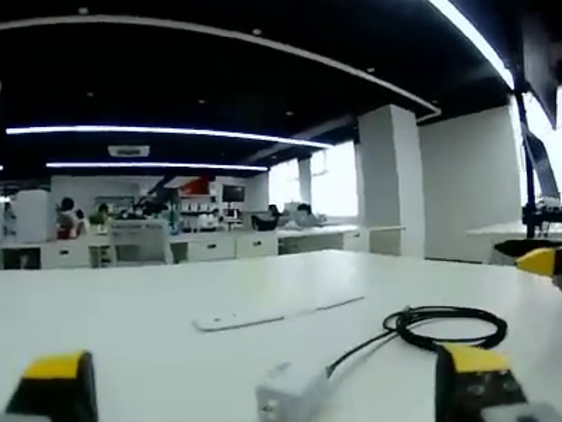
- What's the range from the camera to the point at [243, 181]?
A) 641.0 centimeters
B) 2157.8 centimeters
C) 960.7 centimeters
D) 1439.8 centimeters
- A)
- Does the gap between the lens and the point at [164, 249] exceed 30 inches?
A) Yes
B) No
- A)
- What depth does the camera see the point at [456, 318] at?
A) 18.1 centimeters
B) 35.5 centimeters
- B)
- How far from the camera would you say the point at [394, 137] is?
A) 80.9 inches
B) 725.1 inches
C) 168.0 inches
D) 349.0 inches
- C)
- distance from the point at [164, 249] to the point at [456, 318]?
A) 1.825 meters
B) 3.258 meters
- A)
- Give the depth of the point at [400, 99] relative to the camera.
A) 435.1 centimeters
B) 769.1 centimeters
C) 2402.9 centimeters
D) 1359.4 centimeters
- A)
